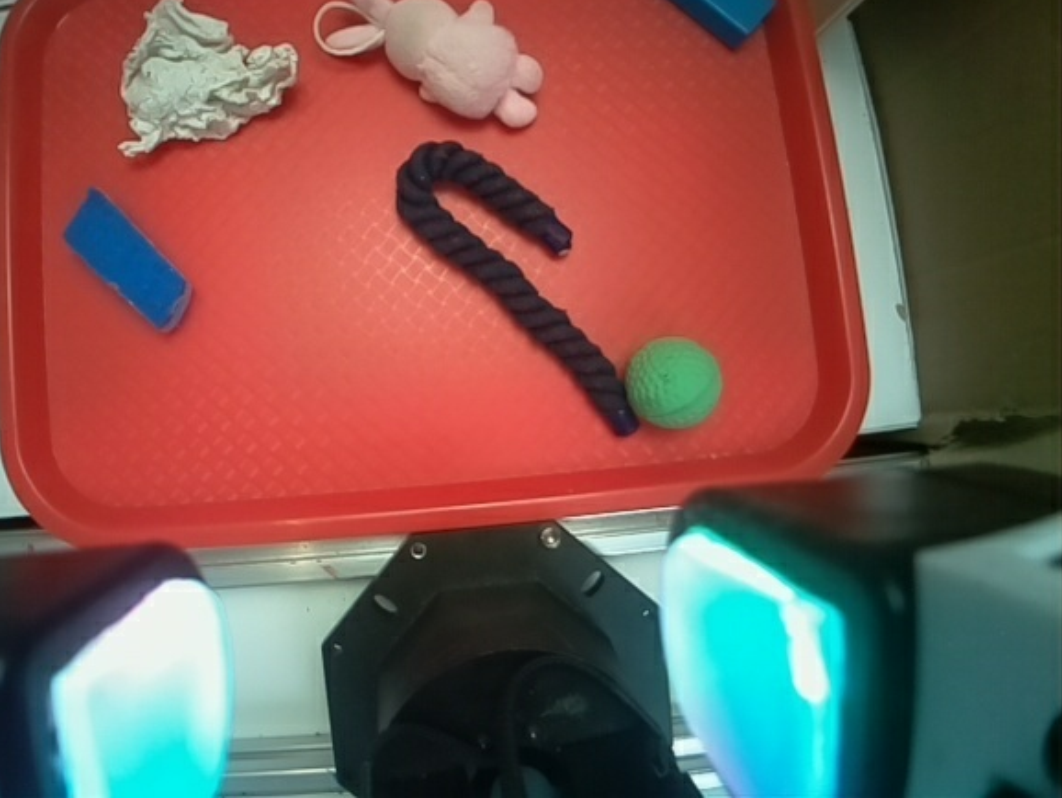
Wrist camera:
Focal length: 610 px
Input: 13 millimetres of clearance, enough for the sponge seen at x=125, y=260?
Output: No.
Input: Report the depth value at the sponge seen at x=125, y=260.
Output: 270 millimetres.
